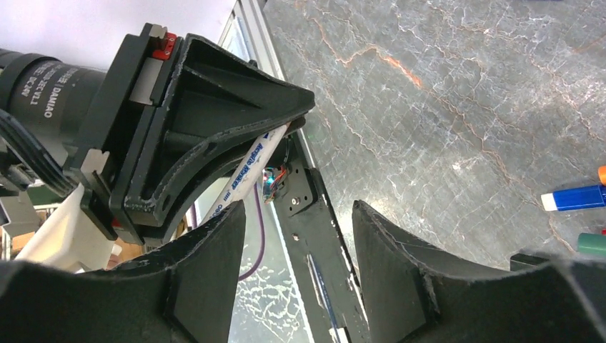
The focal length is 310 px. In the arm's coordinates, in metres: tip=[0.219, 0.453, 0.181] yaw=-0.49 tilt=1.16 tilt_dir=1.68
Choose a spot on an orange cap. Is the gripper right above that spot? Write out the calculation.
Orange cap: at (602, 168)
Going straight down, the gripper lands at: (461, 189)
Offset right in the image ≈ 0.085 m
Offset up in the image ≈ 0.018 m
Image right, in the arm's axes = (cos(yaw), sin(yaw)) = (cos(-0.49), sin(-0.49)) = (0.882, -0.471)
Image up, in the arm's axes = (-sin(yaw), cos(yaw)) = (0.471, 0.882)
Move = offset right × image right + offset up × image up = 0.085 × (0.882, -0.471) + 0.018 × (0.471, 0.882) = (0.083, -0.024) m
Target = tip + move = (0.219, 0.453) + (0.083, -0.024) = (0.302, 0.429) m
Length of the move = √(0.083² + (-0.024)²) = 0.086 m
Lined up (within 0.02 m)? 0.086 ≥ 0.02, so no
